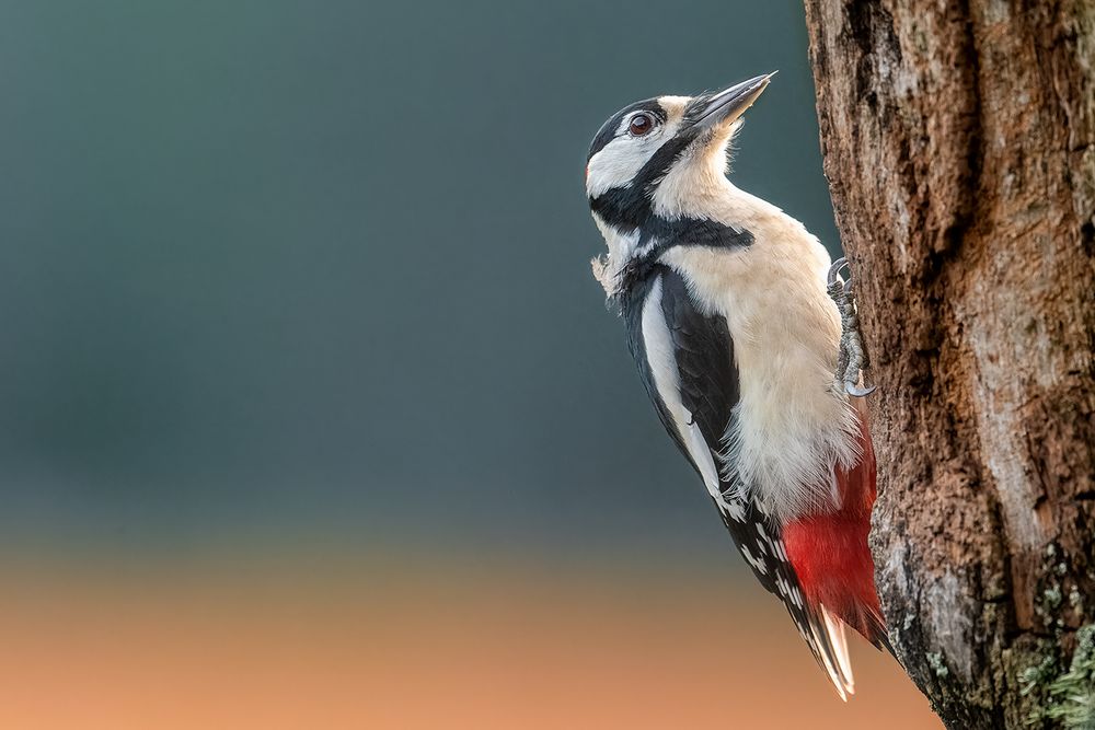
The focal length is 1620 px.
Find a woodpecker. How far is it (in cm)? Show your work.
Pixel: (744, 358)
Edges: (647, 100), (853, 691)
Size in pixels = sqrt((853 - 647)^2 + (691 - 100)^2) = 626 px
Actual size ≈ 20.0 cm
Depth = focal length * actual size / size in pixels = 1620 * 20.0 / 626 = 51.8 cm
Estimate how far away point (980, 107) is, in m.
0.37
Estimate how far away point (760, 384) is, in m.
0.51
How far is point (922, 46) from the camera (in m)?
0.37
